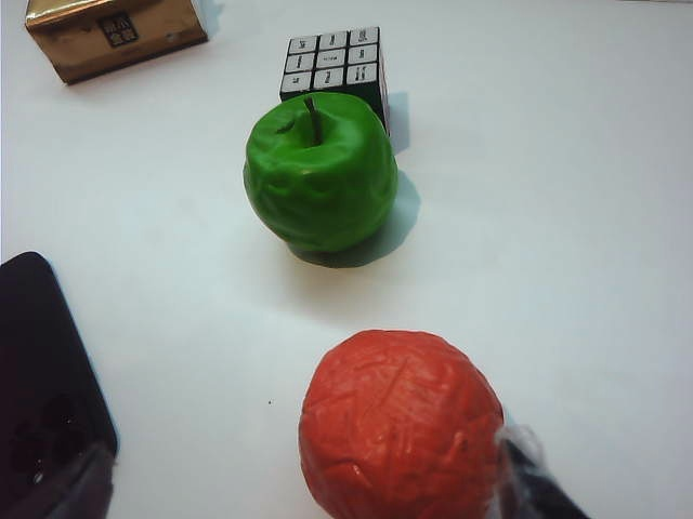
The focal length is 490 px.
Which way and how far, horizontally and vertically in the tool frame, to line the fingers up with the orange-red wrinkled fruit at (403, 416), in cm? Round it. 2 cm to the right and 4 cm down
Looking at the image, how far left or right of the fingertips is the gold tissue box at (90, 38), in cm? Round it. 22 cm to the left
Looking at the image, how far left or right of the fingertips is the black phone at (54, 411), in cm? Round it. 14 cm to the left
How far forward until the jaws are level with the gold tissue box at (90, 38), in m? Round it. 0.39 m
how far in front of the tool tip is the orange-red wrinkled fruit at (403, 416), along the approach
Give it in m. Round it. 0.04 m
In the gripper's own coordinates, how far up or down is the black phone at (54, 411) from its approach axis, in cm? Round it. 11 cm down
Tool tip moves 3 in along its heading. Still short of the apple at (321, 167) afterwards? yes
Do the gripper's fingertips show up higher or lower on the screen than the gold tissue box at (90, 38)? lower
